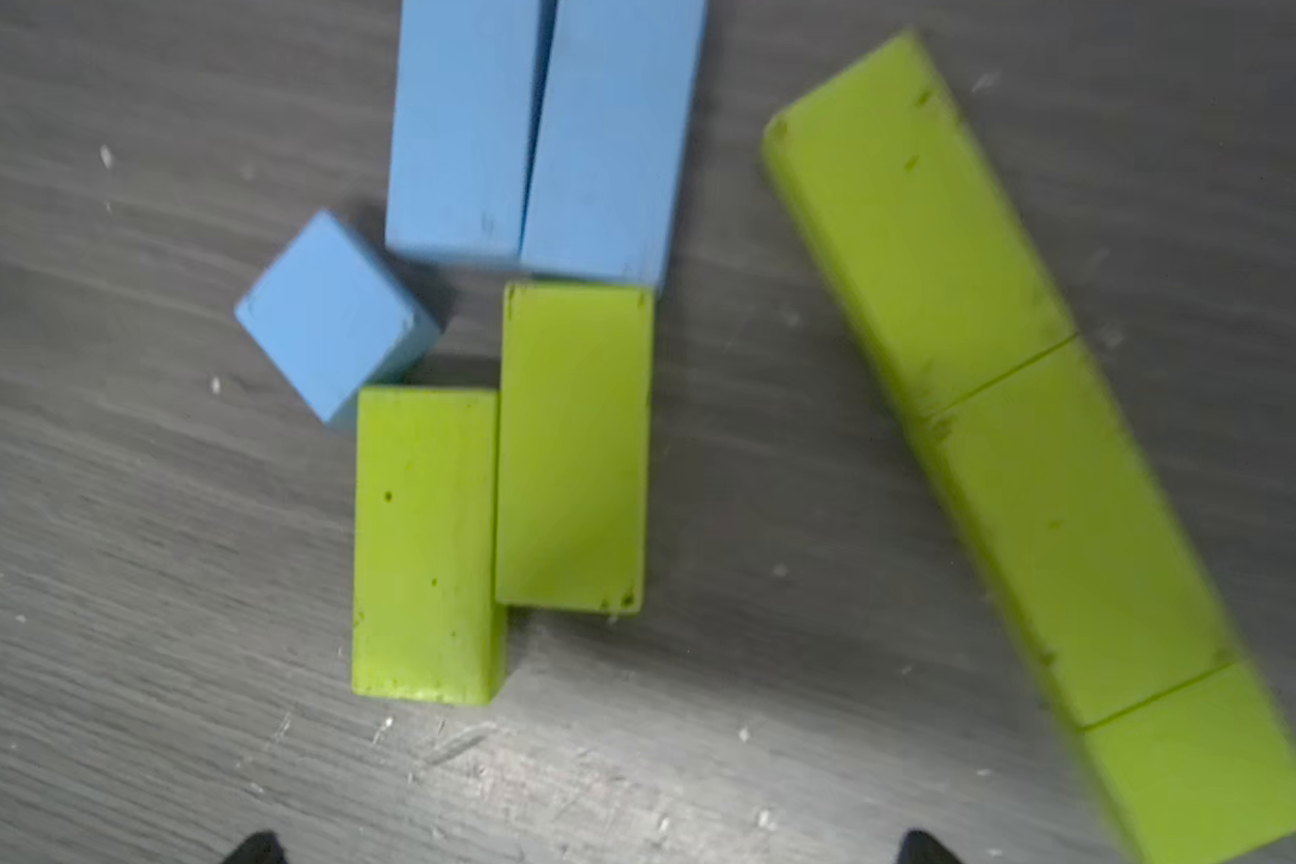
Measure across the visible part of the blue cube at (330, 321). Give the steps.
Actual span ≈ 3.1 cm
Edge pixels: (279, 370), (390, 265)
Span in the image = sqrt((390 - 279)^2 + (370 - 265)^2) = 153 px
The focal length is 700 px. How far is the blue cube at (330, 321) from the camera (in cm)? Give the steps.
Distance = focal length * actual span / span in the image = 700 * 3.1 / 153 = 14.2 cm
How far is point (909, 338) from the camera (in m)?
0.12
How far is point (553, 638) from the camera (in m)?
0.15
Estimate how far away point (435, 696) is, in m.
0.14
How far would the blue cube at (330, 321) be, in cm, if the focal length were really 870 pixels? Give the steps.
Distance = focal length * actual span / span in the image = 870 * 3.1 / 153 = 17.6 cm
